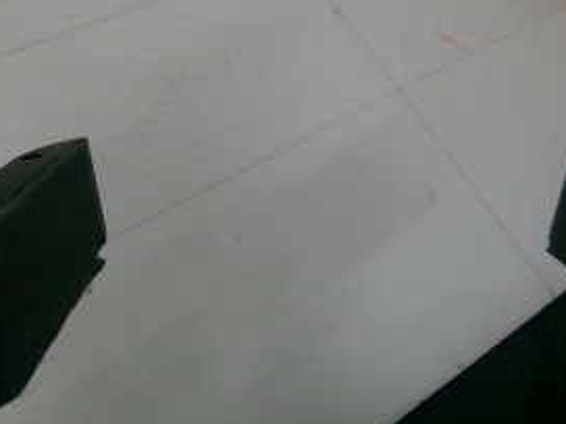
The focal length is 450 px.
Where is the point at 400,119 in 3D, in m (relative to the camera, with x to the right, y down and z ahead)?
(0.051, -0.040, 0.193)

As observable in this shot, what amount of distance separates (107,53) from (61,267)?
0.141 m

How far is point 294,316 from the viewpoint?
161mm

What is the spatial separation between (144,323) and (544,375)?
0.144m

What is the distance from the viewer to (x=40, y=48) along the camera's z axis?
18.6cm

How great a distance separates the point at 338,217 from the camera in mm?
175

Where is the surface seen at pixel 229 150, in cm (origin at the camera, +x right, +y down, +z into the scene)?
(-2.1, -2.5, 18.0)

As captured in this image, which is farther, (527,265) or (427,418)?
(527,265)

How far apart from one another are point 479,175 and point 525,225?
1.08 inches

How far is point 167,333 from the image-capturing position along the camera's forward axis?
155mm

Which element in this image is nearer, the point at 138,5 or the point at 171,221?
the point at 171,221

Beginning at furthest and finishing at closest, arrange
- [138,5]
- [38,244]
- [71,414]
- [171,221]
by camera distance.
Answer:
1. [138,5]
2. [171,221]
3. [71,414]
4. [38,244]

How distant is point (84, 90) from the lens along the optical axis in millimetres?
182

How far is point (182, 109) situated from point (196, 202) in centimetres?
4.1

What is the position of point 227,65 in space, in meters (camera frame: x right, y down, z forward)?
(-0.024, -0.063, 0.193)

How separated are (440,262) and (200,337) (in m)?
0.094

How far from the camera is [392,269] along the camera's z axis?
171 millimetres

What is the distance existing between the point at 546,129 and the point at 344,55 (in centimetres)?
9.8

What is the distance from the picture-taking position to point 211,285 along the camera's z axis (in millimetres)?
161

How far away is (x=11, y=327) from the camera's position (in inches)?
2.55

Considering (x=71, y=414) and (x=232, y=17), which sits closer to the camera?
(x=71, y=414)

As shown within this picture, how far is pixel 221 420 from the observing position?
0.484 ft

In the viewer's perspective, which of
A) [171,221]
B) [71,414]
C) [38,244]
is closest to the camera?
[38,244]
